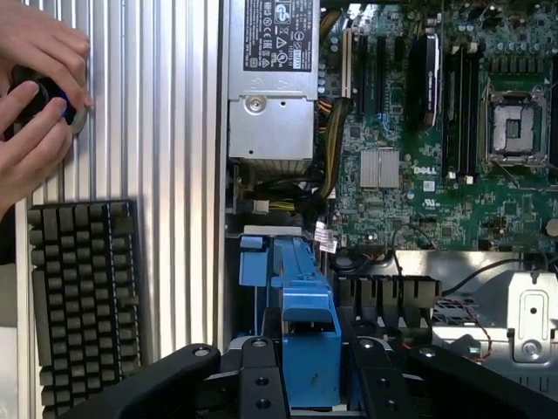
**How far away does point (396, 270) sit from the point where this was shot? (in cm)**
Roughly 41.9 cm from the viewpoint.

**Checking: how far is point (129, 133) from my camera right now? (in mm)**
The camera is 429 mm from point (129, 133).

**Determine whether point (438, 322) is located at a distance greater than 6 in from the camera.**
yes

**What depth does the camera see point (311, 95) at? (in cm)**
Depth: 25.4 cm.

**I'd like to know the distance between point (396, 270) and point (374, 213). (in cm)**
approx 7.7 cm

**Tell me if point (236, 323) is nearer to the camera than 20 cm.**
no

